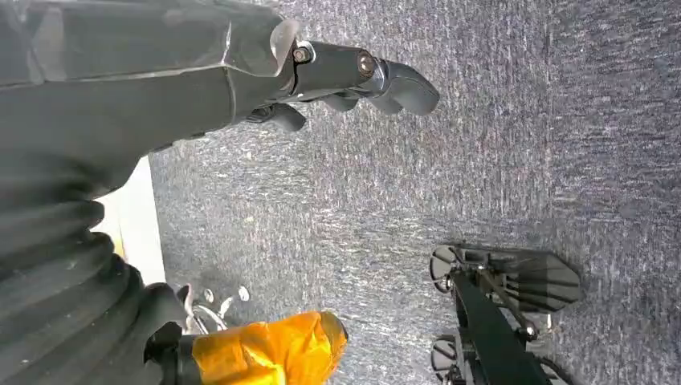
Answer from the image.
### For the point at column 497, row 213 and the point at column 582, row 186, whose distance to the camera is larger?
the point at column 497, row 213

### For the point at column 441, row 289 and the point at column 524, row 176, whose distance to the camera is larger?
the point at column 441, row 289

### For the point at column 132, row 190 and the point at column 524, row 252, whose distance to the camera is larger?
the point at column 132, row 190

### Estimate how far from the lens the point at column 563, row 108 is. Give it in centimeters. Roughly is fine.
50 cm

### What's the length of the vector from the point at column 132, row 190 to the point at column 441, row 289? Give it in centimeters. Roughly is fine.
113 cm

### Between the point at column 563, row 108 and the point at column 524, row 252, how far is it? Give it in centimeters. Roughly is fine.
23 cm

